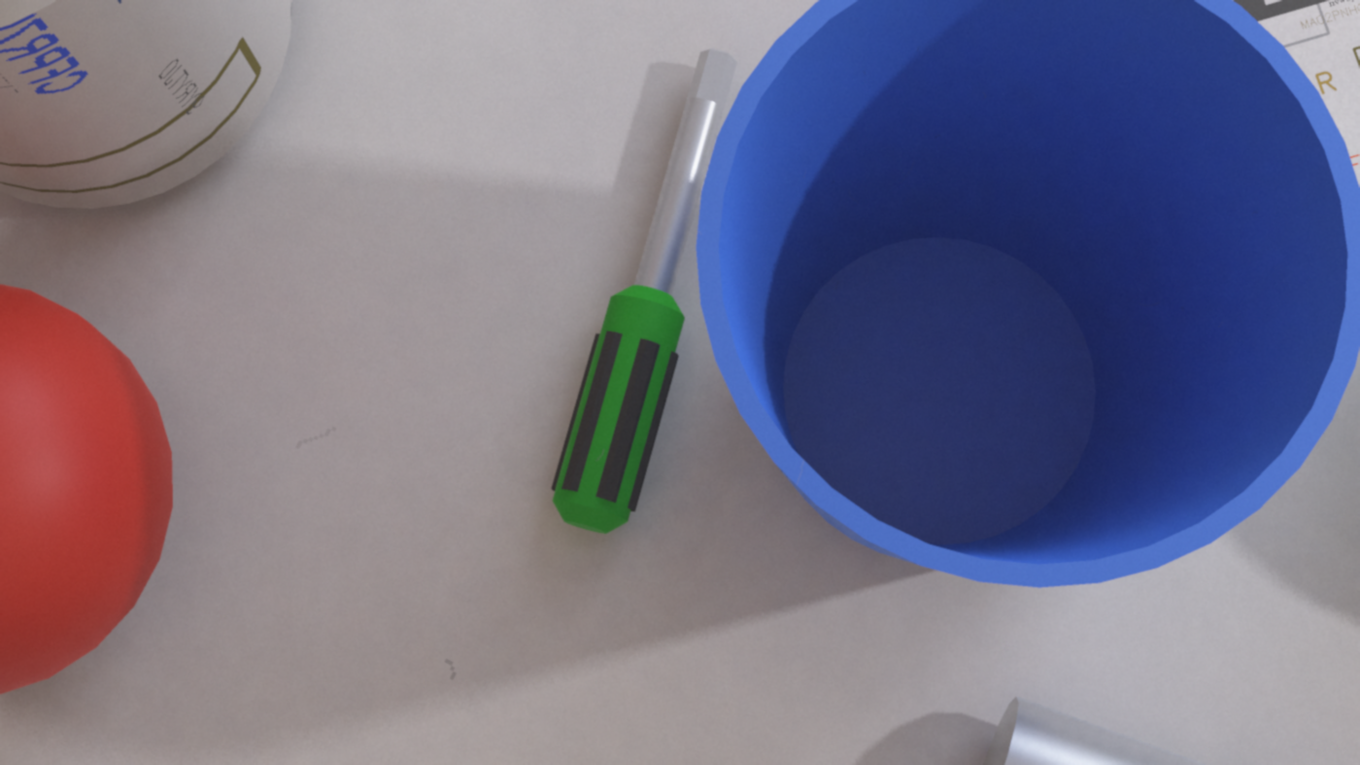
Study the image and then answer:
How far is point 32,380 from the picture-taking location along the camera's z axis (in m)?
0.341

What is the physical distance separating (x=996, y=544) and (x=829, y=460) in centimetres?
4.0

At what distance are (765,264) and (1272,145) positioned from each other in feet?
0.264

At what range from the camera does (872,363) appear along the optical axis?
39.5cm

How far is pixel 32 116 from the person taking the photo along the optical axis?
0.344m

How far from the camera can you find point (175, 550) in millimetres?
393

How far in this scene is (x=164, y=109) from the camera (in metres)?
0.365

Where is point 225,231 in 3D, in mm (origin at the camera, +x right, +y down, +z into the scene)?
(-84, -28, 403)

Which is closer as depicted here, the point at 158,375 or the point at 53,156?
the point at 53,156

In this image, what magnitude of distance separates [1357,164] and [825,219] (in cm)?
11.0

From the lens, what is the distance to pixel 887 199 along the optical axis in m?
0.376

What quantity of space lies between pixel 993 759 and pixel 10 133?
19.5cm

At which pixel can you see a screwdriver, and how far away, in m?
(640, 333), 0.385 m

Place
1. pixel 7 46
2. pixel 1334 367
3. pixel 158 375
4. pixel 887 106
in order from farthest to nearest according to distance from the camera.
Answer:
pixel 158 375
pixel 887 106
pixel 7 46
pixel 1334 367

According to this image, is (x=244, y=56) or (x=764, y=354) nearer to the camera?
(x=764, y=354)

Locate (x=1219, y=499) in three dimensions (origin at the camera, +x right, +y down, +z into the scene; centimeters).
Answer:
(7.2, 1.6, 28.8)

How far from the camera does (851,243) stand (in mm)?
388

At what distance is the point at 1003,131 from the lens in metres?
0.352
